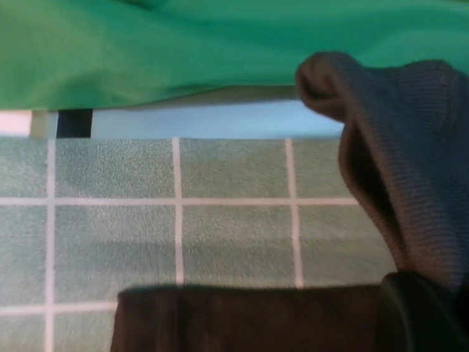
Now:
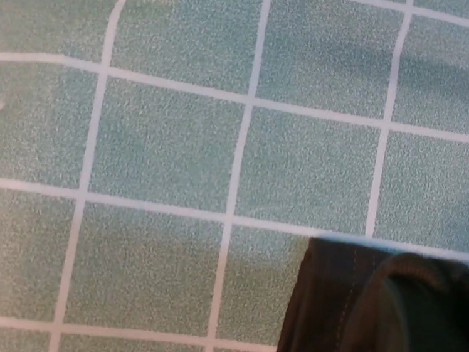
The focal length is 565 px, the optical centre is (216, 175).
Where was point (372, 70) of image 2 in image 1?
[159, 258]
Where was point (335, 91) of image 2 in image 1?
[127, 288]
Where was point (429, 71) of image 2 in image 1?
[208, 251]
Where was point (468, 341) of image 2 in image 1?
on the gripper
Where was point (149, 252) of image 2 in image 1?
out of view
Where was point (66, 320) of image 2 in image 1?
out of view
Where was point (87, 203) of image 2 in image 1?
out of view
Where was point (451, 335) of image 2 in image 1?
on the gripper
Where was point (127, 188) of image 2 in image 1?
out of view
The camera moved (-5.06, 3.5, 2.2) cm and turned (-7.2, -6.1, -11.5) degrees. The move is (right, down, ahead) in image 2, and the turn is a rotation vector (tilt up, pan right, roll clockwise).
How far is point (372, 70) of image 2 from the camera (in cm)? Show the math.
Match in image 1: (159, 258)
Lens distortion: small
Corrected for the turn = (159, 258) rotated by (7.2, 6.1, 11.5) degrees = (211, 180)
Parallax in x = 211 - 372 = -161 px
Pixels from centre = 211 - 216 = -5 px
Depth = (focal length · move right - pixels from centre · move ahead) / parallax = (565 · (-5.06) - (-5) · 2.2) / (-161) = (-2858.9 - (-11)) / (-161) = -2847.9 / (-161) = 17.7 cm
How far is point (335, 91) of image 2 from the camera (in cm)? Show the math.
Match in image 1: (127, 288)
Lens distortion: small
Corrected for the turn = (127, 288) rotated by (7.2, 6.1, 11.5) degrees = (175, 202)
Parallax in x = 175 - 335 = -160 px
Pixels from centre = 175 - 216 = -41 px
Depth = (focal length · move right - pixels from centre · move ahead) / parallax = (565 · (-5.06) - (-41) · 2.2) / (-160) = (-2858.9 - (-90.2)) / (-160) = -2768.7 / (-160) = 17.3 cm
